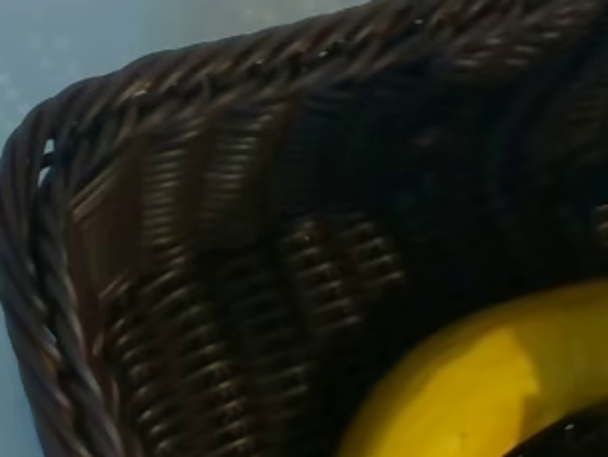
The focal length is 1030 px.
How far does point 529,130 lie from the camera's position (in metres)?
0.20

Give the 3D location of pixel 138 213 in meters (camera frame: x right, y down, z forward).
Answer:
(-0.027, -0.002, 0.166)

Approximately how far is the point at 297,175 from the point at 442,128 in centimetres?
2.7

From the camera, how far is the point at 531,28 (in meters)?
0.17

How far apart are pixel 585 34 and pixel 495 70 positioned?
0.053 feet

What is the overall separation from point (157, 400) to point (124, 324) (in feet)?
0.05

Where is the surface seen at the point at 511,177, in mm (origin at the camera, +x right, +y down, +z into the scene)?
(39, -10, 200)

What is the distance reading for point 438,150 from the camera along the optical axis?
188 millimetres

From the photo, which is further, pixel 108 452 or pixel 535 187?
pixel 535 187

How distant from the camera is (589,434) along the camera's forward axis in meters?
0.20

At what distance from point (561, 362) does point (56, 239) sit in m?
0.09

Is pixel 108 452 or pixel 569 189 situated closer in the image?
pixel 108 452

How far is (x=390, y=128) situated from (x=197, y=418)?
60 mm

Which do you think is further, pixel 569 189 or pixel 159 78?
pixel 569 189

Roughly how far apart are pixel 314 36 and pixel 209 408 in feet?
0.22

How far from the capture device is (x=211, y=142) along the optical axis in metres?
0.16

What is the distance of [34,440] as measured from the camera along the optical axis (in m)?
0.17

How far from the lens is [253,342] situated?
0.598 ft

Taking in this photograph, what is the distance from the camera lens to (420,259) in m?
0.19

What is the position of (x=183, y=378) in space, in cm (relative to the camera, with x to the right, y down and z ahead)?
(-2.1, 2.6, 17.7)

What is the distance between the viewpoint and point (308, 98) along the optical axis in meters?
0.16
